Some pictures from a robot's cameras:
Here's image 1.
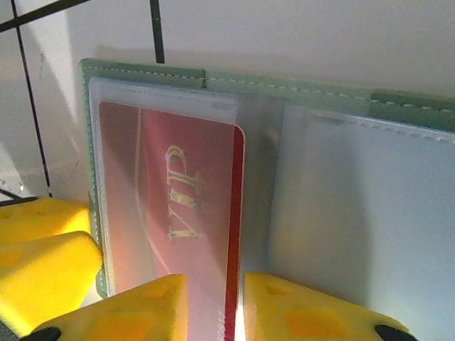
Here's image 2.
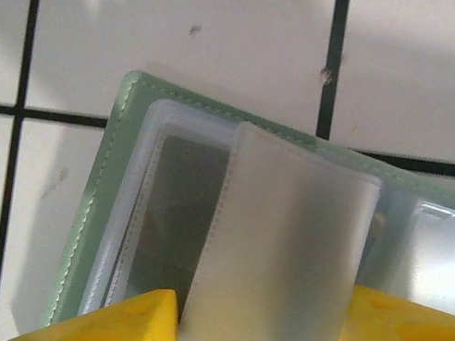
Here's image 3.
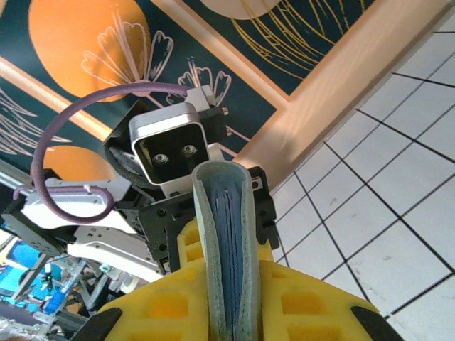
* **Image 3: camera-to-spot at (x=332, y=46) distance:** 65.5 centimetres
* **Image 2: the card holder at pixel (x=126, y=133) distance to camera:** 11.5 centimetres
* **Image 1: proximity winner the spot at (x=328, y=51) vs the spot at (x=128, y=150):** the spot at (x=328, y=51)
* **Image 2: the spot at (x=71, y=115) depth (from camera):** 12.0 centimetres
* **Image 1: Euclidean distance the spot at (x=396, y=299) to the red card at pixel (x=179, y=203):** 6.3 centimetres
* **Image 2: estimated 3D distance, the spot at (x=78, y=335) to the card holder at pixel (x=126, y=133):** 6.1 centimetres
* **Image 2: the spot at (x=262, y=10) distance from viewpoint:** 10.5 centimetres
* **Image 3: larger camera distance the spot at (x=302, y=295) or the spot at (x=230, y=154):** the spot at (x=230, y=154)
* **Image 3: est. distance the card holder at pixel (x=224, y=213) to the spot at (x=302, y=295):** 3.1 centimetres
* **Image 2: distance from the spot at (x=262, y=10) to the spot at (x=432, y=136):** 5.8 centimetres
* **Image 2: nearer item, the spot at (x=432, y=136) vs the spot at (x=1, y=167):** the spot at (x=432, y=136)
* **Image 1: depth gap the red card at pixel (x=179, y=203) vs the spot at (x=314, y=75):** 3.2 centimetres
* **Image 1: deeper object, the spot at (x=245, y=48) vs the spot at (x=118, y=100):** the spot at (x=118, y=100)
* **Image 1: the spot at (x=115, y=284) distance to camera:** 14.9 centimetres
